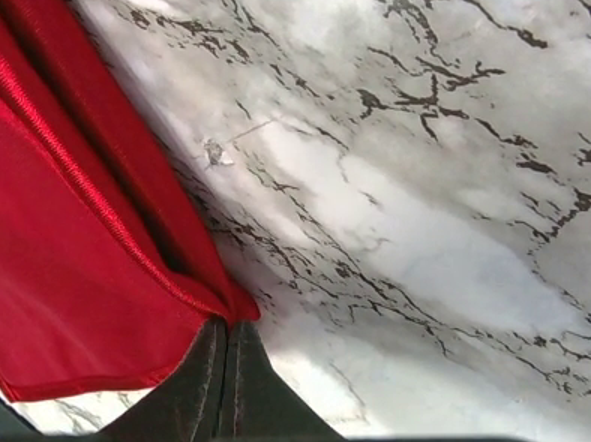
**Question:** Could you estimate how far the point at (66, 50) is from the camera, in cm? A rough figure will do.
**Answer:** The camera is 13 cm from the point at (66, 50).

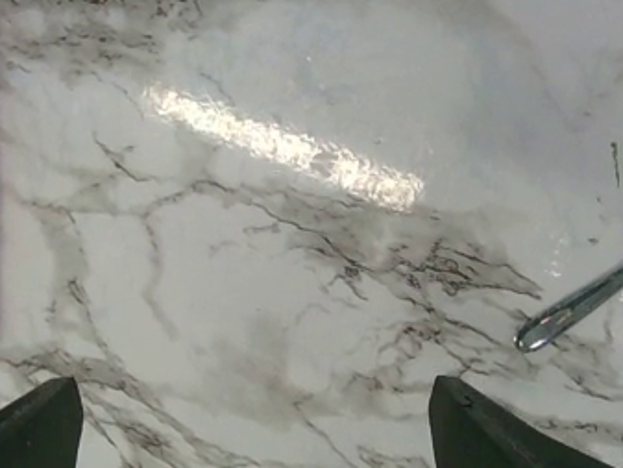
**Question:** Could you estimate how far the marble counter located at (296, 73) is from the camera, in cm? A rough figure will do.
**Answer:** The camera is 26 cm from the marble counter located at (296, 73).

